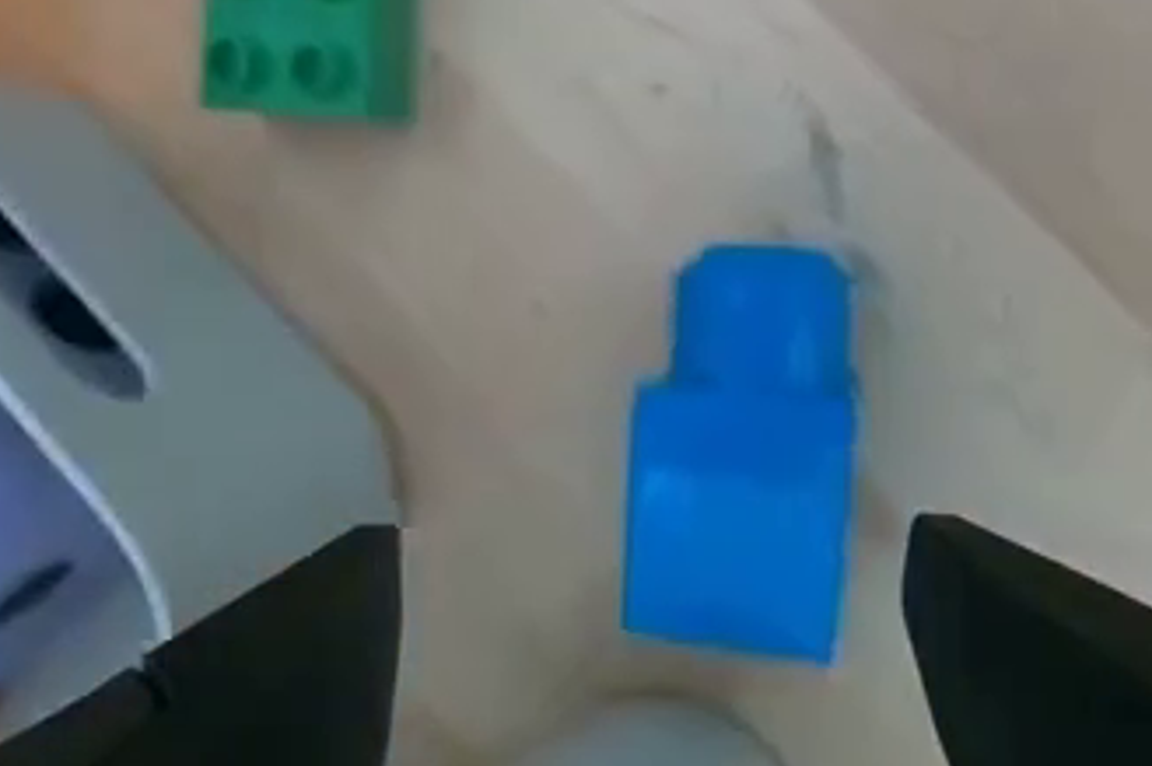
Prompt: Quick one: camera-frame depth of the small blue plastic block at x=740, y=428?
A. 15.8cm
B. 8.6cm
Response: A

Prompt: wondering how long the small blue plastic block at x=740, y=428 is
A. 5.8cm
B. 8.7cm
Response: A

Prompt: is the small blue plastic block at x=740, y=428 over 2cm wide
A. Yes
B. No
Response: A

